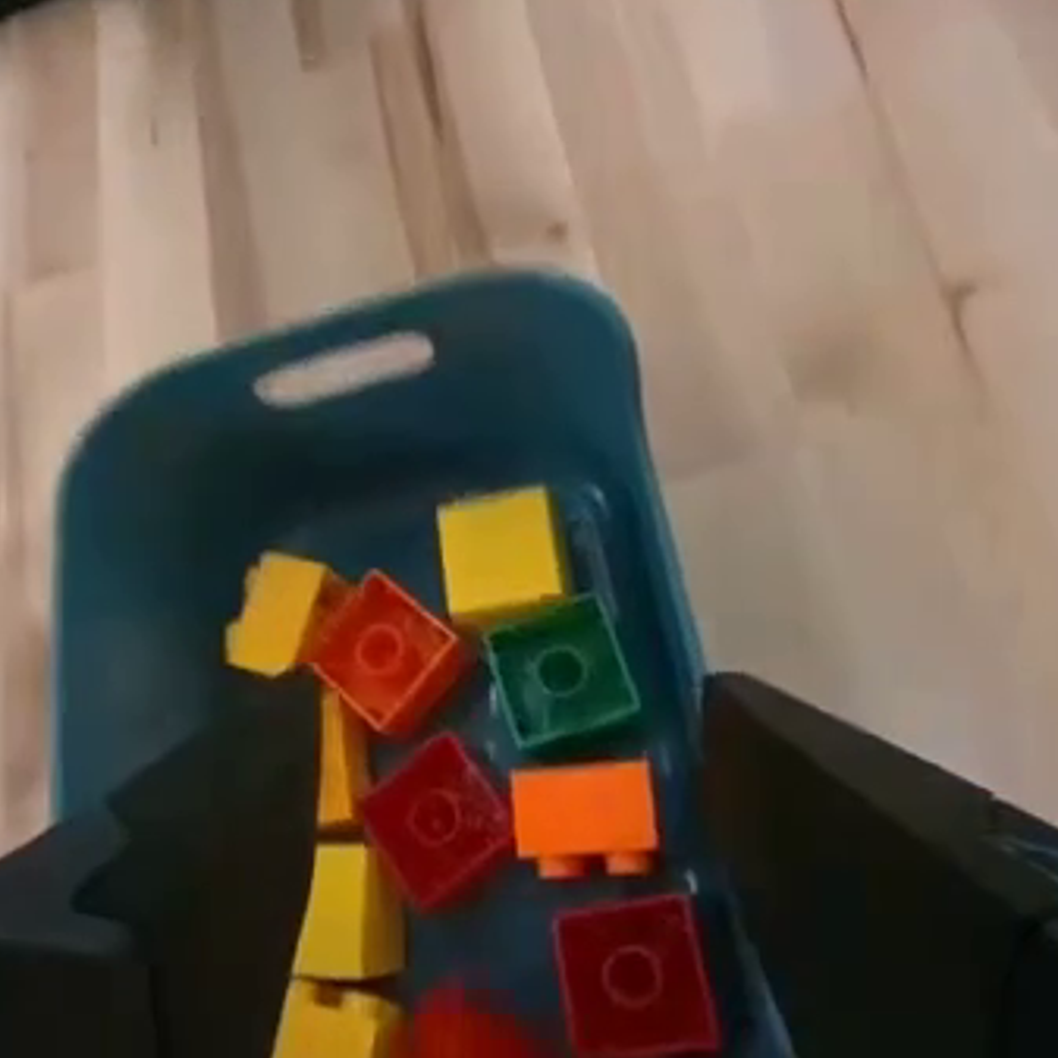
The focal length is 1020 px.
Comparing the red block located at (626, 946) with the yellow block located at (500, 529), the nearer to the camera is the red block.
Side to side, the width of the orange block located at (585, 817) is about 20 mm.
In real life, the orange block located at (585, 817) is about 32 mm long.
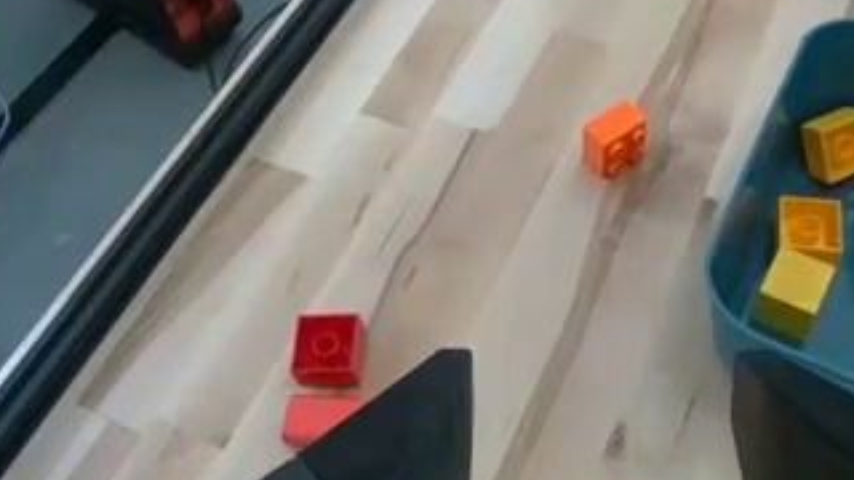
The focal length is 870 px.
Side to side, the width of the red cube located at (326, 358) is about 35 mm.
